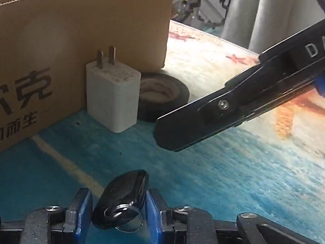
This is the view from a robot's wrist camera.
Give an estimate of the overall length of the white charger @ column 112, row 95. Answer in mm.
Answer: Best guess, 66 millimetres.
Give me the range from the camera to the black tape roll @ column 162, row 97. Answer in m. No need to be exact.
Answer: I'd say 0.25 metres.
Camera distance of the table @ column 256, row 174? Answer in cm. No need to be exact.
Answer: 20 centimetres, roughly.
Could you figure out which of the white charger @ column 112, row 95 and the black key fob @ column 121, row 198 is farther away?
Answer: My answer is the white charger.
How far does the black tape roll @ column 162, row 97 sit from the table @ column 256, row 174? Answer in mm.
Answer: 103 millimetres
